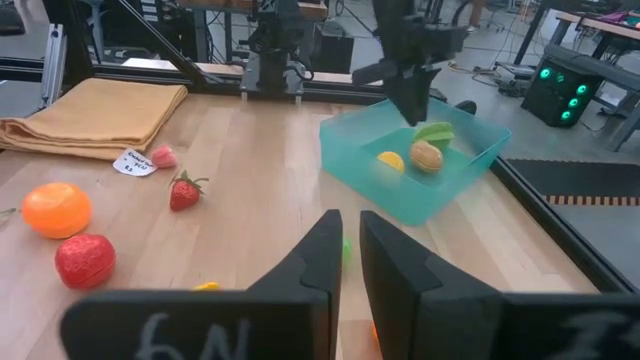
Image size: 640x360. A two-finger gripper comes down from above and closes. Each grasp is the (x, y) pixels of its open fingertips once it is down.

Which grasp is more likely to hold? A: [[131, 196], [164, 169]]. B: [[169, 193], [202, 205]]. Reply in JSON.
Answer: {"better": "B", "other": "misses"}

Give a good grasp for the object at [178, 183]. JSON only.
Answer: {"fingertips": [[168, 189], [206, 206]]}

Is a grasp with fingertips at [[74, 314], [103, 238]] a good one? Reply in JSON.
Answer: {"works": true}

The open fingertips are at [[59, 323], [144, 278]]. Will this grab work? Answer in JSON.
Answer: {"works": false, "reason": "misses"}

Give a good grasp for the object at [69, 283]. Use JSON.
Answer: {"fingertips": [[48, 291], [130, 254]]}

